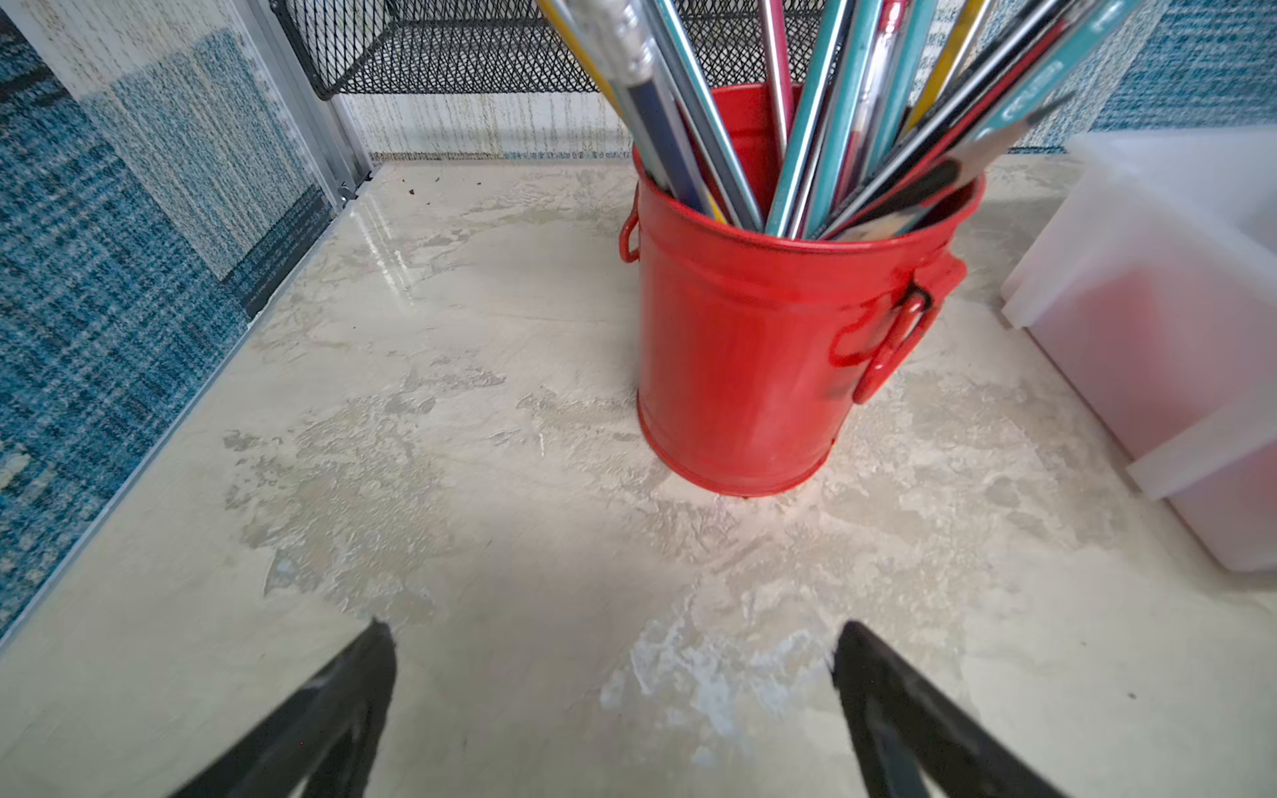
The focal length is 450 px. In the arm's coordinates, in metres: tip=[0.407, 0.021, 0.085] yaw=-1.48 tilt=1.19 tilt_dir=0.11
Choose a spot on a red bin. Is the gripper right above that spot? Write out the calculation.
Red bin: pixel (782, 328)
Where the gripper would land: (617, 702)
Offset right in the picture ≈ 0.047 m
Offset up in the picture ≈ 0.065 m
Picture right, in the arm's axes = (cos(yaw), sin(yaw)) = (cos(-1.48), sin(-1.48)) = (0.091, -0.996)
Picture up, in the arm's axes = (-sin(yaw), cos(yaw)) = (0.996, 0.091)
Move = offset right × picture right + offset up × picture up = 0.047 × (0.091, -0.996) + 0.065 × (0.996, 0.091) = (0.069, -0.041) m
Goal = tip + move = (0.407, 0.021) + (0.069, -0.041) = (0.476, -0.020) m
Distance to move = √(0.069² + (-0.041)²) = 0.080 m
Lined up (within 0.02 m)? 0.080 ≥ 0.02, so no
